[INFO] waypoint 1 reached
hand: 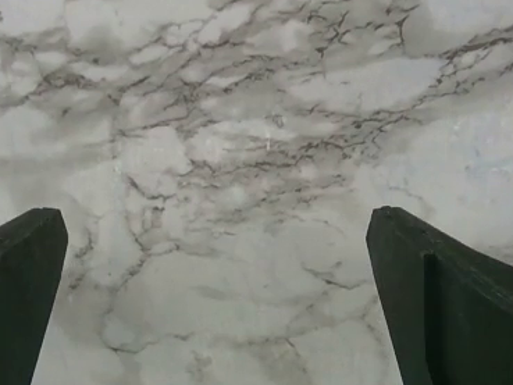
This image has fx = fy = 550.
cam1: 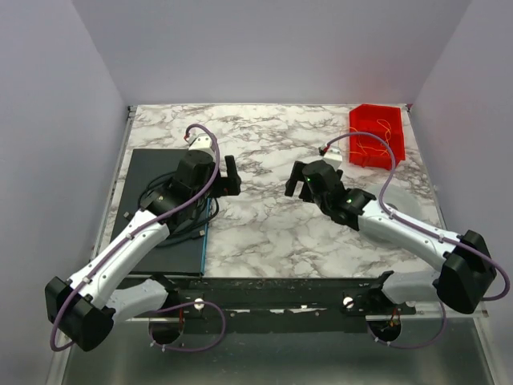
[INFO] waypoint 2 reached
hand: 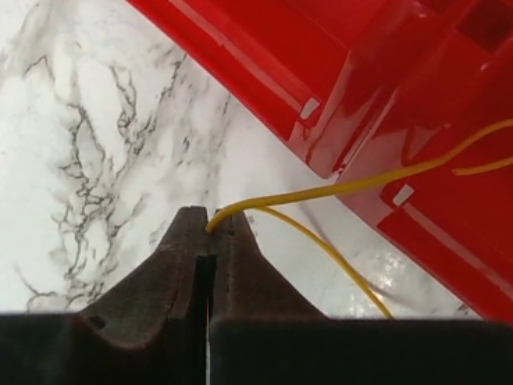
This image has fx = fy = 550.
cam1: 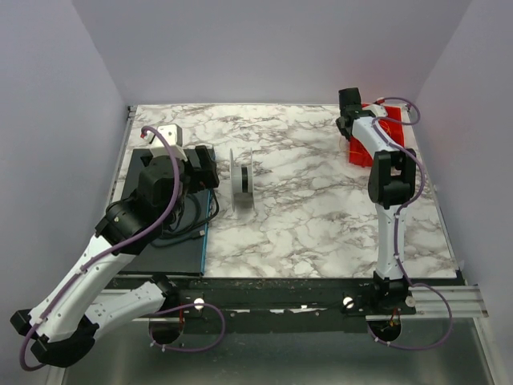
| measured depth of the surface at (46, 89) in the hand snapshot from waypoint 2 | 22.6 cm |
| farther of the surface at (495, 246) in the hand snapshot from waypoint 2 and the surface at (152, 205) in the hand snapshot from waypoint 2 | the surface at (152, 205) in the hand snapshot from waypoint 2 |
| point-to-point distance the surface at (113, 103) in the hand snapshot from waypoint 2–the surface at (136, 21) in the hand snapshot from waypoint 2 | 3.4 cm |
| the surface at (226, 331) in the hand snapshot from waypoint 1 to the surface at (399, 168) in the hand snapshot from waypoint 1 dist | 12.6 cm |
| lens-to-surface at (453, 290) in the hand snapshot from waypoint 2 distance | 13.7 cm |
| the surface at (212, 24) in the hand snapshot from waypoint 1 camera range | 29.9 cm |
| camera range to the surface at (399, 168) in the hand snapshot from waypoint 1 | 27.4 cm |
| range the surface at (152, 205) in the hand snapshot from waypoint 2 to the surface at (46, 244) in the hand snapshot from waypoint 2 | 6.5 cm |
